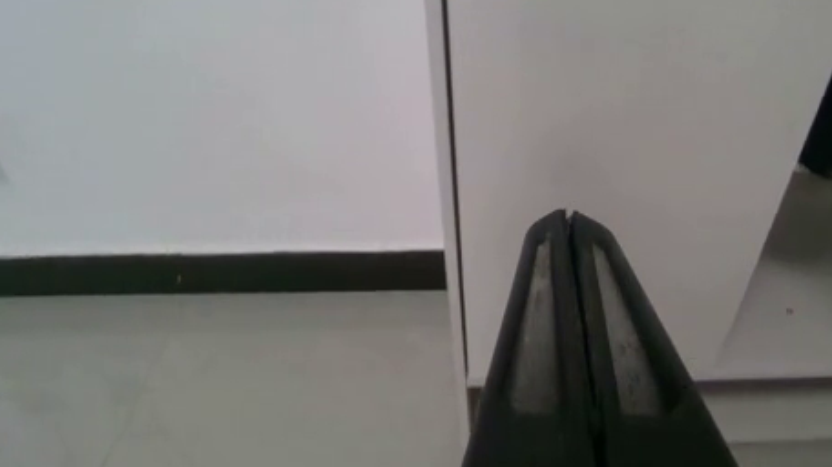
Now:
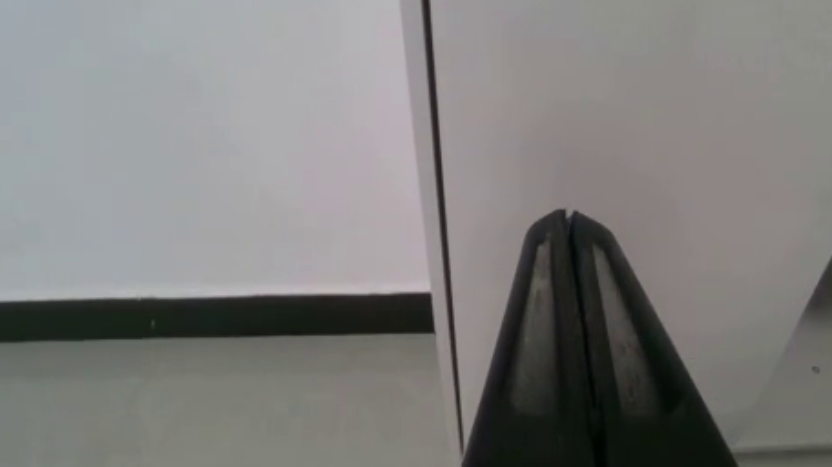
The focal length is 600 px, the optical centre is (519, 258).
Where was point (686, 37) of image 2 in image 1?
out of view
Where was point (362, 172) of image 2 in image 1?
[376, 132]
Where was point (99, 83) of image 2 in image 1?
[140, 47]
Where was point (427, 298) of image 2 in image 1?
[434, 254]
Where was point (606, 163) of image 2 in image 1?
[596, 92]
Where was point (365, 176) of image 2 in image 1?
[379, 136]
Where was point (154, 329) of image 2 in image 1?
[180, 284]
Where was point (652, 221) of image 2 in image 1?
[635, 147]
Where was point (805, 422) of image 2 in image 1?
[778, 354]
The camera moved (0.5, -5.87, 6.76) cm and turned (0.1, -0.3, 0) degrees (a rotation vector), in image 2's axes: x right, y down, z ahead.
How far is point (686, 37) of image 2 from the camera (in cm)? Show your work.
In image 1: out of view, so can't triangulate
Depth ≈ 29.7 cm
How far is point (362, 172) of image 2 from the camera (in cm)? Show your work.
In image 1: (376, 132)
Lens distortion: small
With the camera's turn undone = (376, 132) rotated by (-0.1, 0.3, 0) degrees = (379, 133)
Disparity in y = 133 − 172 = -39 px
Pixels from centre = 133 − 258 = -125 px
Depth = (focal length × move down − pixels from centre × move ahead) / disparity = (600 × (-5.87) − (-125) × 6.76) / (-39) = (-3522 − (-845)) / (-39) = -2677 / (-39) = 68.6 cm
